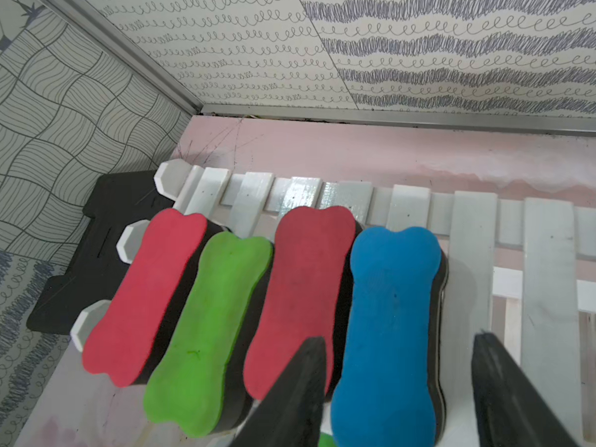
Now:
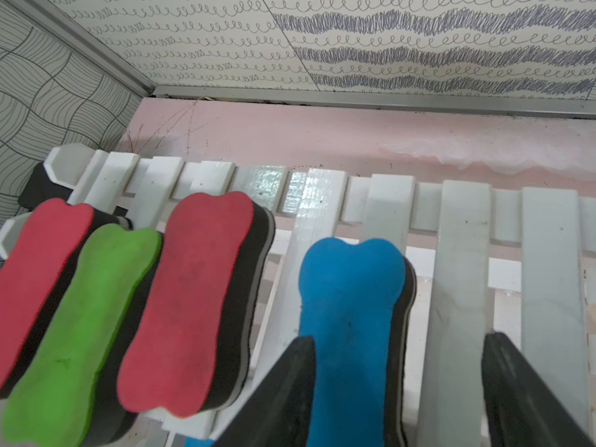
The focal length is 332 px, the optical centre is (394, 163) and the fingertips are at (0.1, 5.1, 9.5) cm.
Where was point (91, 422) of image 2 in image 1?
[223, 407]
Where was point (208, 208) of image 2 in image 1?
[313, 220]
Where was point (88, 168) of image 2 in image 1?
[187, 182]
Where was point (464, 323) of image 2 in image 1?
[558, 331]
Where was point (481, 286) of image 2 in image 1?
[571, 297]
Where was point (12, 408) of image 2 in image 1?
[152, 392]
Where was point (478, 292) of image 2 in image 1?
[569, 303]
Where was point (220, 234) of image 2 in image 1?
[326, 244]
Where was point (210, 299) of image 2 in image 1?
[322, 302]
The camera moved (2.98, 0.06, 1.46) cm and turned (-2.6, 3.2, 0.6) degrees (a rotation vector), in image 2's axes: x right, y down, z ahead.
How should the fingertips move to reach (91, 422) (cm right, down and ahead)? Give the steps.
Match in image 1: (223, 407)
Lens distortion: small
Without the rotation = (223, 407) rotated by (2.6, -3.2, -0.6) degrees = (207, 393)
Disparity in x = 207 - 91 = 116 px
Pixels from centre = 207 - 394 = -187 px
Depth = (focal length * move right - pixels from centre * move ahead) / disparity = (332 * 2.98 - (-187) * 1.46) / 116 = (989.36 - (-273.02)) / 116 = 1262.38 / 116 = 10.9 cm
Right of the camera ~ -10.0 cm
Down from the camera ~ 8.0 cm
From the fingertips = (right, down, depth) - fingertips = (-10.0, 8.0, 10.9) - (0.1, 5.1, 9.5) = (-10.1, 2.9, 1.4) cm
Would the fingertips close on that exact spot? no
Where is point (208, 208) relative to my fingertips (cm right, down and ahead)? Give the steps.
Match in image 1: (313, 220)
Lens distortion: small
Without the rotation = (313, 220) rotated by (2.6, -3.2, -0.6) degrees = (294, 206)
Disparity in x = 294 - 208 = 86 px
Pixels from centre = 294 - 394 = -100 px
Depth = (focal length * move right - pixels from centre * move ahead) / disparity = (332 * 2.98 - (-100) * 1.46) / 86 = (989.36 - (-146)) / 86 = 1135.36 / 86 = 13.2 cm
Right of the camera = (x - centre x) * depth / focal length = (208 - 394) * 13.2 / 332 = -7.4 cm
Down from the camera = (y - centre y) * depth / focal length = (208 - 163) * 13.2 / 332 = 1.8 cm
From the fingertips = (right, down, depth) - fingertips = (-7.4, 1.8, 13.2) - (0.1, 5.1, 9.5) = (-7.5, -3.3, 3.7) cm
Would the fingertips close on that exact spot? no
